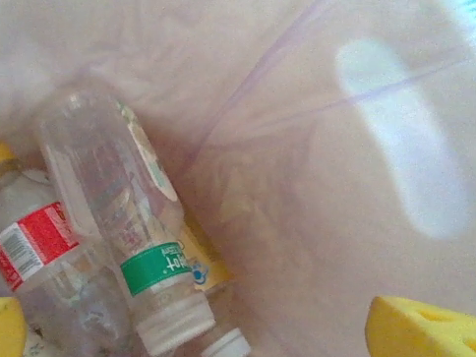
On the horizontal axis of the image, the gripper is positioned relative to the green label at (154, 268) on the right.
To reach the pink-lined bin at (355, 231), the green label at (154, 268) would have to move horizontally in the image, toward the right.
